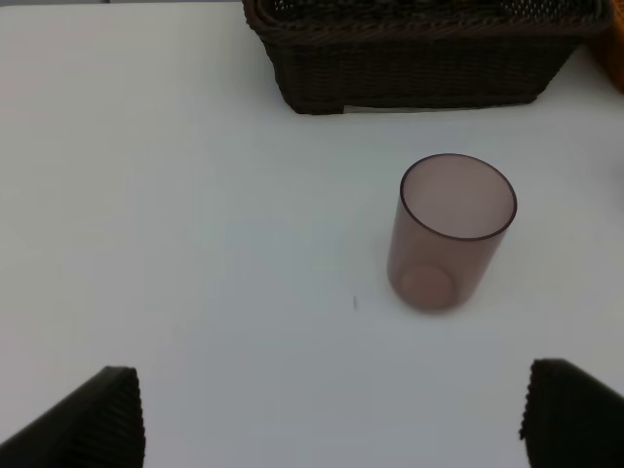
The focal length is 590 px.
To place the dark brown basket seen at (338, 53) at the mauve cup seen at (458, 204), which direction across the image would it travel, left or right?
right
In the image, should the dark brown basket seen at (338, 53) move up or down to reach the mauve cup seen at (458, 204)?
down
